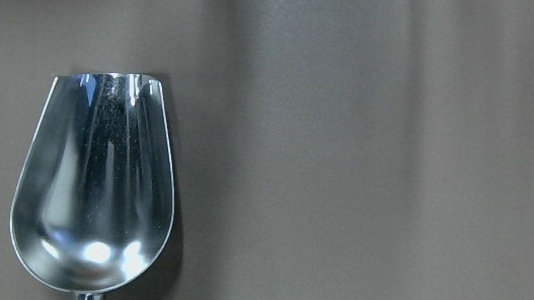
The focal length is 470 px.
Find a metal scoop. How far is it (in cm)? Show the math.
Position in the image: (95, 199)
Endpoints: (11, 233), (141, 273)
Size in the image = √((141 - 11)² + (273 - 233)²) = 136 px
Physical size ≈ 7.9 cm
Distance = focal length × physical size / size in the image = 470 × 7.9 / 136 = 27.3 cm
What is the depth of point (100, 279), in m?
0.277
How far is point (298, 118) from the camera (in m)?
0.316
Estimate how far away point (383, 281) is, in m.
0.313
